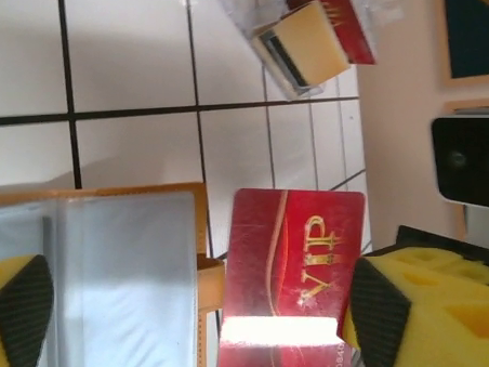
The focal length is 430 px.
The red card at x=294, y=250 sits 2.1in from the gripper's fingertips.
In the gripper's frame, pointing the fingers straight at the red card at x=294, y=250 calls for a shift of 1.2in to the right and 1.1in down.
